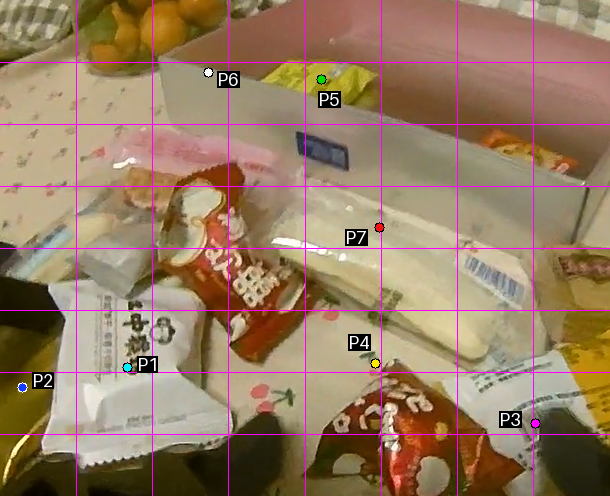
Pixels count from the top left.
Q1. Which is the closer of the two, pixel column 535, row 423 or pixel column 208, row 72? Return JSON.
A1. {"result": "pixel column 535, row 423"}

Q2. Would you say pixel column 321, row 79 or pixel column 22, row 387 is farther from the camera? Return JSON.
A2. {"result": "pixel column 321, row 79"}

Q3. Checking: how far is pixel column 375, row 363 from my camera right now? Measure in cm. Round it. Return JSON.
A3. {"result_cm": 19}

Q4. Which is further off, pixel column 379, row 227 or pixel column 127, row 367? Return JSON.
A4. {"result": "pixel column 379, row 227"}

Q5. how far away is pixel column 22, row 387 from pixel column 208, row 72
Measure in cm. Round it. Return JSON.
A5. {"result_cm": 19}

